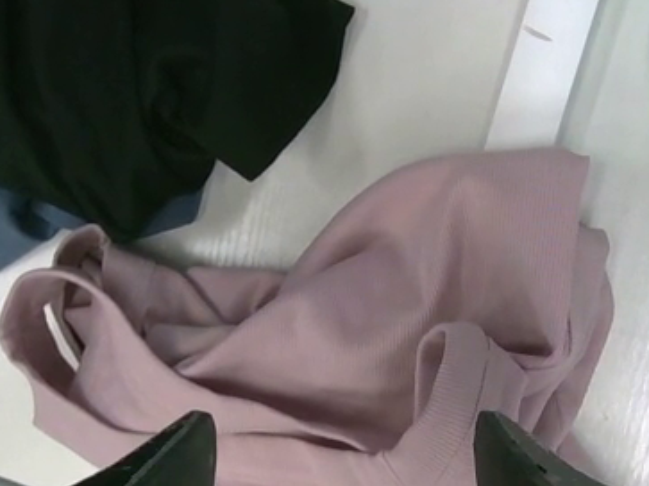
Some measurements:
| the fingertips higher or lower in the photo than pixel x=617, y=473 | higher |
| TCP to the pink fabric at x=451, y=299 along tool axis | 4.6 inches |
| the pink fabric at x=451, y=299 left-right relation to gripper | right |
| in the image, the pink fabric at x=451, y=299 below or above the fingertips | above |
